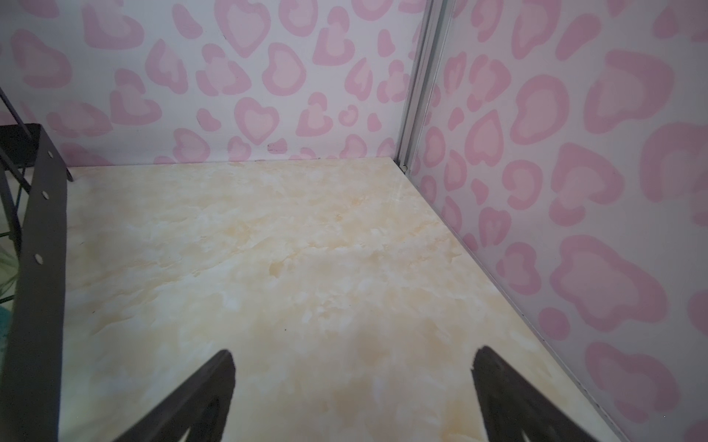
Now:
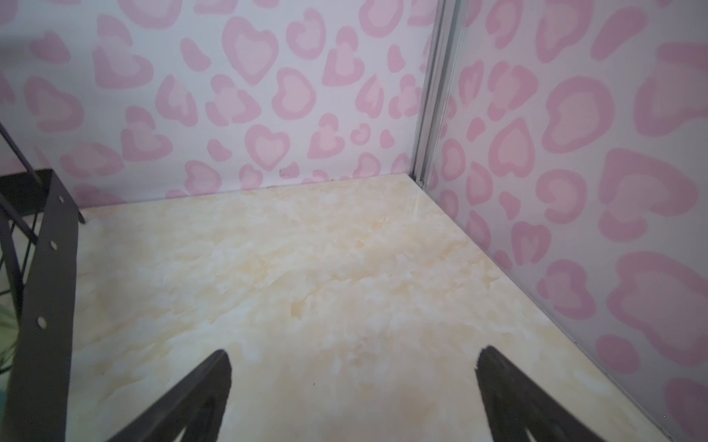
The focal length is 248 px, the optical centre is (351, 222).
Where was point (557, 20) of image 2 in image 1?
[530, 19]
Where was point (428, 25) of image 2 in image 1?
[418, 13]
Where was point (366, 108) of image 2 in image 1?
[355, 90]
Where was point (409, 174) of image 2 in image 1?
[394, 158]
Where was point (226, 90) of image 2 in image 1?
[217, 60]
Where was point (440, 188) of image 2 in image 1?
[422, 173]
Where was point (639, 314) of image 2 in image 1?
[573, 289]
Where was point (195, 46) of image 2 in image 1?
[187, 12]
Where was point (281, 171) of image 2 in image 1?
[269, 146]
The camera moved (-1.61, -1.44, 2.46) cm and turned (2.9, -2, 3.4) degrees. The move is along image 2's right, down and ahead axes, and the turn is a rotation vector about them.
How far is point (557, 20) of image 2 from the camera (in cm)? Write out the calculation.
Match in image 1: (530, 19)
Lens distortion: small, but non-square pixels can throw off triangulation
Estimated depth ≈ 26.4 cm
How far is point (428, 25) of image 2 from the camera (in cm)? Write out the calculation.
Match in image 1: (418, 13)
Lens distortion: small, but non-square pixels can throw off triangulation
Estimated depth ≈ 39.6 cm
